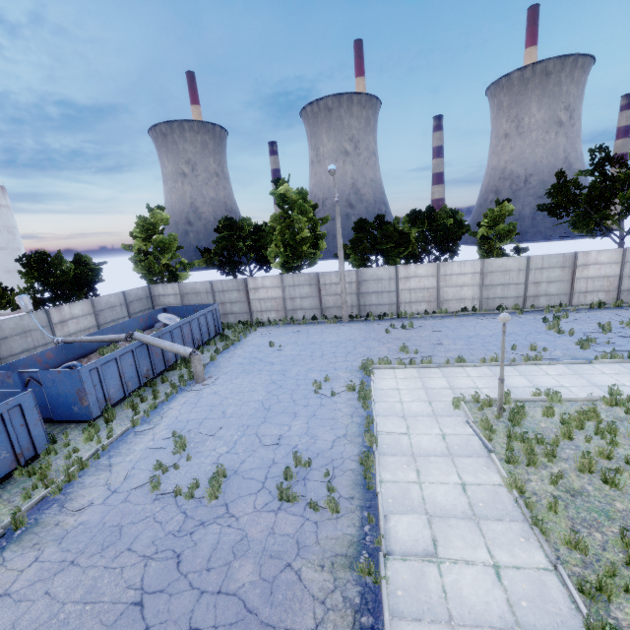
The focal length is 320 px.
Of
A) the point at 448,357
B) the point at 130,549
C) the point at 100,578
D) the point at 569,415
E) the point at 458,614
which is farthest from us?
the point at 448,357

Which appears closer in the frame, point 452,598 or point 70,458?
point 452,598

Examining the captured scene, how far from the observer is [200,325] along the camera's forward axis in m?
20.3

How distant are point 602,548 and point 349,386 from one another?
8.08 m

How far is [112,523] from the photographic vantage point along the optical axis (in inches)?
298

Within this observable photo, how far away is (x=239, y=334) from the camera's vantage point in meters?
22.8

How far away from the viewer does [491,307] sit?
22719 millimetres

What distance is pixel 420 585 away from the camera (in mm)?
5625

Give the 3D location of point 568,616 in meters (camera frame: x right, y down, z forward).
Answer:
(4.01, 4.77, 4.98)

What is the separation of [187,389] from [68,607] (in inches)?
350

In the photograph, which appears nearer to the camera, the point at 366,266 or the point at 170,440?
the point at 170,440

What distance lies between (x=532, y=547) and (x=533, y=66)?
111 metres

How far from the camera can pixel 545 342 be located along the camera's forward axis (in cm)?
1606

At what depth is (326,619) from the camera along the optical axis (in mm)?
5250

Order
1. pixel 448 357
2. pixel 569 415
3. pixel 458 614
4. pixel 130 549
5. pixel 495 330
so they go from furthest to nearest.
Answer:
pixel 495 330, pixel 448 357, pixel 569 415, pixel 130 549, pixel 458 614

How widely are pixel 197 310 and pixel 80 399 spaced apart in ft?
38.7

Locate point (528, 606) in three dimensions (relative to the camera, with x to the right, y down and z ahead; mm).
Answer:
(3494, 4785, 5164)

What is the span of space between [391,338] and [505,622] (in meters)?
14.3

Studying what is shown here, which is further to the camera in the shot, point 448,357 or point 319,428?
point 448,357

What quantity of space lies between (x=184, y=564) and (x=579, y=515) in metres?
8.28

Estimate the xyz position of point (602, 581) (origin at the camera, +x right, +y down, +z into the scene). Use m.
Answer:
(4.96, 4.58, 5.42)

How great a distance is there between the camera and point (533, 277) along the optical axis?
71.4 ft

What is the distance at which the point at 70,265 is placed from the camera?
22.5 m
